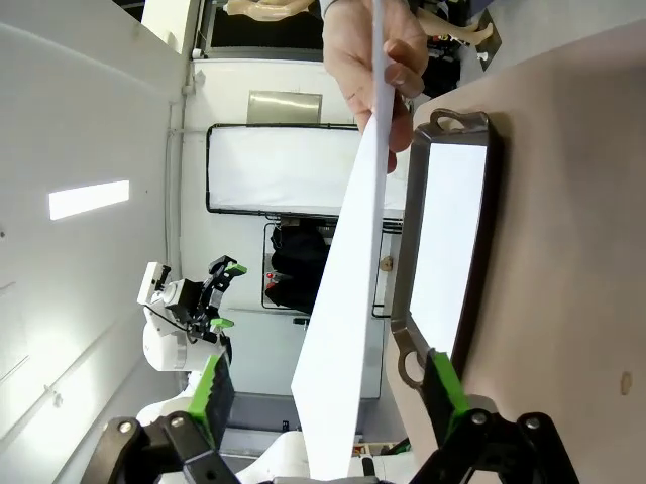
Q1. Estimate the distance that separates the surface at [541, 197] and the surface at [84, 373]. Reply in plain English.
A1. About 2.97 metres, straight-line.

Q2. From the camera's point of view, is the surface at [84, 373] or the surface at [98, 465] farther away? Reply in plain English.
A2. The surface at [84, 373], by depth.

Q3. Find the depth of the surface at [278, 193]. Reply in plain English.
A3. Somewhere near 4.02 metres.

